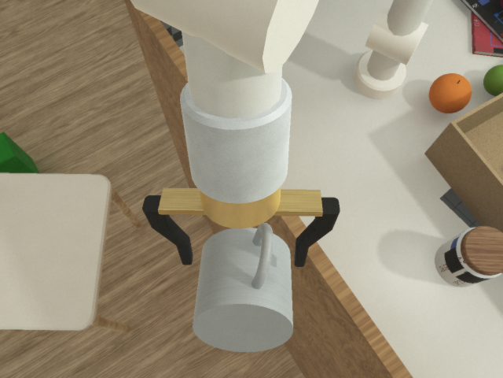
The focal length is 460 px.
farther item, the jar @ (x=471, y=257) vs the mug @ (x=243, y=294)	The jar
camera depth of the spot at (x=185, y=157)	1225 mm
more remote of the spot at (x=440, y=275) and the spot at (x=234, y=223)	The spot at (x=440, y=275)
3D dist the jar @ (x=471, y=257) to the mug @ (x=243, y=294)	437 mm
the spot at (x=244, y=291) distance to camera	391 mm
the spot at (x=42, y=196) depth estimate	1325 mm
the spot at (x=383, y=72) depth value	849 mm
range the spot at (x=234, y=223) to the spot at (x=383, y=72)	630 mm
